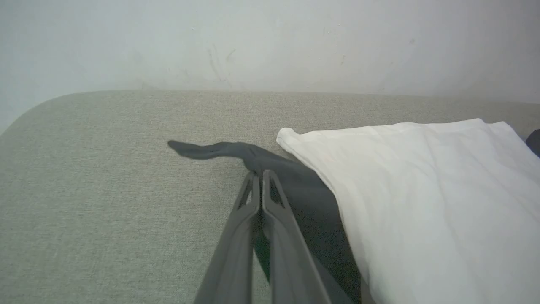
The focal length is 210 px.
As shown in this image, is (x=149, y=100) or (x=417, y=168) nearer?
(x=417, y=168)

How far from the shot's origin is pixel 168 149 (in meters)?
0.236

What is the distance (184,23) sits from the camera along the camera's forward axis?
14.13 inches

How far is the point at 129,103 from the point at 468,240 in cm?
43.0

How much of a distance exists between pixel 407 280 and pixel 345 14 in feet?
1.272

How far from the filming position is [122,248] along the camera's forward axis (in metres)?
0.165

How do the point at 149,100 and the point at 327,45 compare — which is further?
the point at 327,45

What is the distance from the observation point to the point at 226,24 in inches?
14.22

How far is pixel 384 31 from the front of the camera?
37.4 centimetres

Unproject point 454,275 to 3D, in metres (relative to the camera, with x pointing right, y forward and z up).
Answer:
(0.152, 0.160, -0.105)

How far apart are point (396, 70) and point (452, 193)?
32.3 centimetres

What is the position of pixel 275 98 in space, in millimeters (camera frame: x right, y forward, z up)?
(10, 333, 77)

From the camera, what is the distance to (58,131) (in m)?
0.256

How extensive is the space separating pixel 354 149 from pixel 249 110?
151mm

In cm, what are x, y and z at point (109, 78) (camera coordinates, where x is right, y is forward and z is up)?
(-34.7, 43.8, 14.8)

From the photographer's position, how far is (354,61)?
1.389 feet

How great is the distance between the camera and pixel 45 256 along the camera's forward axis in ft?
0.521

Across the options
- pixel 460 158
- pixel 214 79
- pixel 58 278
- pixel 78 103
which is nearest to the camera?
pixel 58 278

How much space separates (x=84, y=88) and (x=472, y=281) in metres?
0.701

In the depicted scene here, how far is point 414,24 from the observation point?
365mm

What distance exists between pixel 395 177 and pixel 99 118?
377 millimetres

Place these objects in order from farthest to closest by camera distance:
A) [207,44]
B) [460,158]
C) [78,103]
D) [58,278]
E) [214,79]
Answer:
1. [214,79]
2. [207,44]
3. [78,103]
4. [460,158]
5. [58,278]

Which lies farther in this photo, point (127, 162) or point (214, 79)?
point (214, 79)
